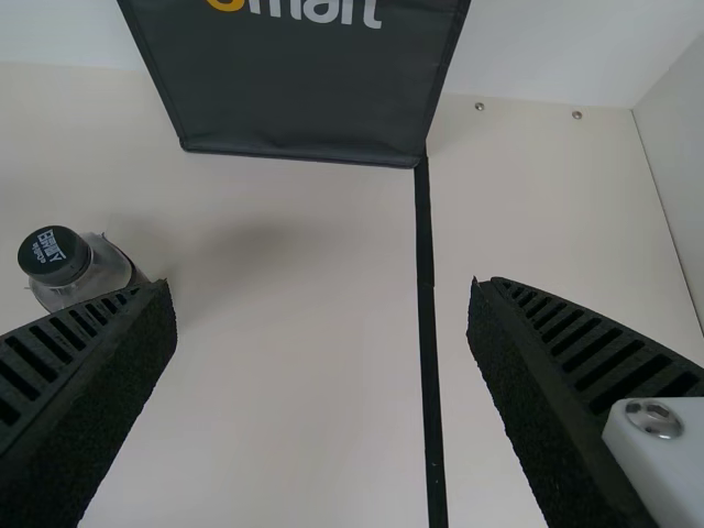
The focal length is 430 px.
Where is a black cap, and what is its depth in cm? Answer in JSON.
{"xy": [52, 255], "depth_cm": 28.5}
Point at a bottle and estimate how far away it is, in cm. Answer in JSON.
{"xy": [72, 268], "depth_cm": 28.9}
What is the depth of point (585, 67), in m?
0.560
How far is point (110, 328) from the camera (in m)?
0.091
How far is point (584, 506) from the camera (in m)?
0.060
